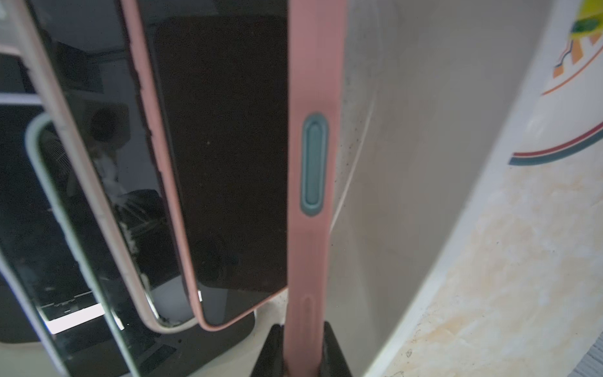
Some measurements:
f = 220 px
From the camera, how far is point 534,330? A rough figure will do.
It's about 0.25m away.

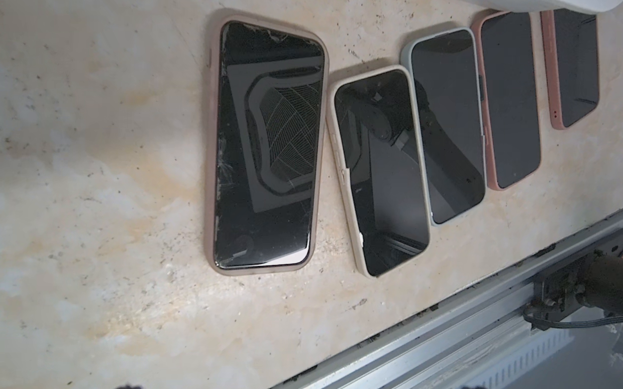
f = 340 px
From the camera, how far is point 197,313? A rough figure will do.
It's about 0.22m away.

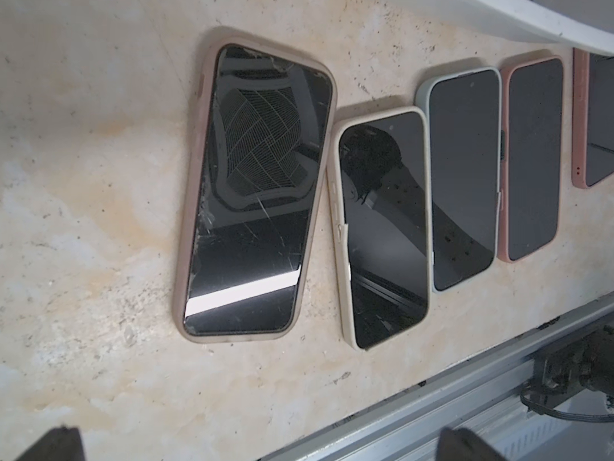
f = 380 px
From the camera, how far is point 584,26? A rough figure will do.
It's about 0.21m away.

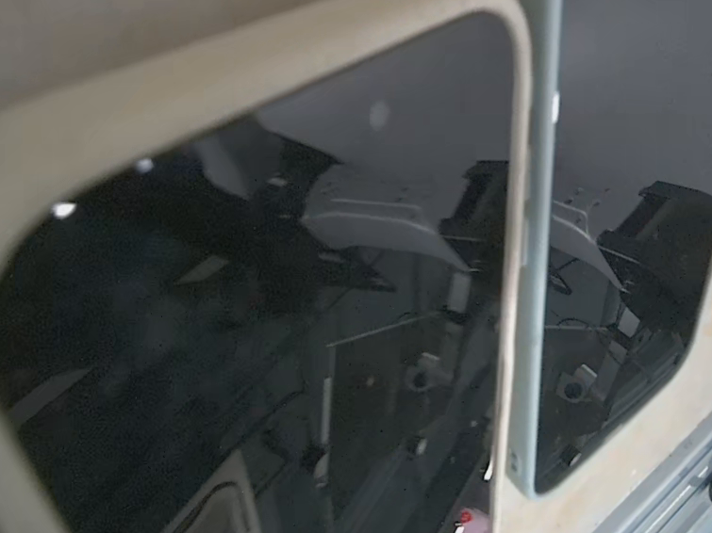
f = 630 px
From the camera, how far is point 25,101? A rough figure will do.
It's about 0.06m away.

